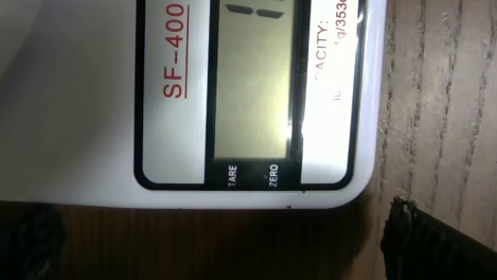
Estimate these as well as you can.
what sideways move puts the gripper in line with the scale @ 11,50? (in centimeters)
Maybe 4.8 centimetres to the left.
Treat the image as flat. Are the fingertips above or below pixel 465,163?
The fingertips appear below pixel 465,163 in the image.
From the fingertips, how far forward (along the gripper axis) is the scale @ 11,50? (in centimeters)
Roughly 0.5 centimetres ahead of the tips.
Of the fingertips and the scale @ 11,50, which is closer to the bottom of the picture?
The fingertips are nearer the bottom of the picture than the scale @ 11,50.
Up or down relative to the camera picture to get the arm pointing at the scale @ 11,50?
Up from the camera's view.
